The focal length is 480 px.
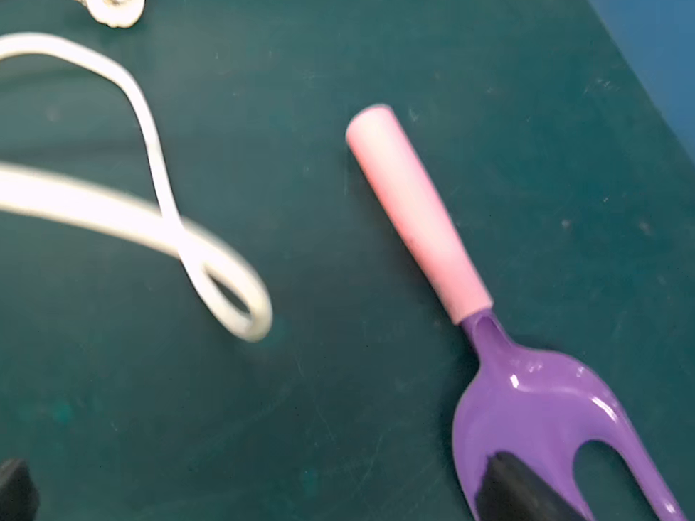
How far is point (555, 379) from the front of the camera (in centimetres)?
21.9

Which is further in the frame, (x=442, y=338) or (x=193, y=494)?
(x=442, y=338)

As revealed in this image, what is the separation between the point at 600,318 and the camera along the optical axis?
248 millimetres

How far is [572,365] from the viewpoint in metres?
0.22

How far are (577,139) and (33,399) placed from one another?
30.3 cm

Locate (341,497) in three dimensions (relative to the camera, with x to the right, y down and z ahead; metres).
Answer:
(-0.004, 0.082, 0.189)

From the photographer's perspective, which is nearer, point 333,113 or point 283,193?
point 283,193

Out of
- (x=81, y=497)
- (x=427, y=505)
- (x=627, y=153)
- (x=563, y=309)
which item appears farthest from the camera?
(x=627, y=153)

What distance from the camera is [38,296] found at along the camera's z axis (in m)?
0.19

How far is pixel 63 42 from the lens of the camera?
246 millimetres

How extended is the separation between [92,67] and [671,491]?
12.78 inches

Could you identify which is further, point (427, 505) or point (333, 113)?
point (333, 113)

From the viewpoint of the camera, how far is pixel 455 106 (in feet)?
0.95

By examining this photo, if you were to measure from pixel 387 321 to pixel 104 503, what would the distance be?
0.436 ft

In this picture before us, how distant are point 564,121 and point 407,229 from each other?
133 millimetres

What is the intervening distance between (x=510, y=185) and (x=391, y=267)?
84mm

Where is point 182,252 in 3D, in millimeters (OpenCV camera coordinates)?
(-77, -4, 213)

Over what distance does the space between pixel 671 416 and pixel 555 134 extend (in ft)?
0.46

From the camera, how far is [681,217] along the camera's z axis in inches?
11.33

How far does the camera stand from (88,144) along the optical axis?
22.7 centimetres

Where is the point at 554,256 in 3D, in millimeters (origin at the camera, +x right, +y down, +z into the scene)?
(96, -3, 258)

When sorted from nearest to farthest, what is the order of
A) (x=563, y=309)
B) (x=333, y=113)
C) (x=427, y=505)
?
(x=427, y=505) < (x=563, y=309) < (x=333, y=113)

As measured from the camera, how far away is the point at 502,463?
101mm
